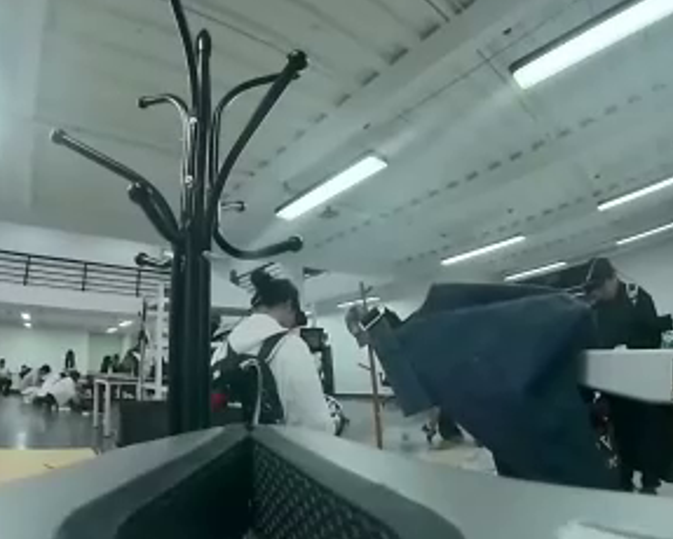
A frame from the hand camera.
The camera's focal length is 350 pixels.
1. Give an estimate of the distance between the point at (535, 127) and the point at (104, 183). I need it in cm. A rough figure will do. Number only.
381
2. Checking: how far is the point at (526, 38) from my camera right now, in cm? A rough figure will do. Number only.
187
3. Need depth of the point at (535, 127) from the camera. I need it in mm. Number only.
2787
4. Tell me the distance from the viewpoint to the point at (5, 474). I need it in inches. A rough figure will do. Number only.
34
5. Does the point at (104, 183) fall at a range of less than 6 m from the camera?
yes
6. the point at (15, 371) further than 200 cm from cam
yes
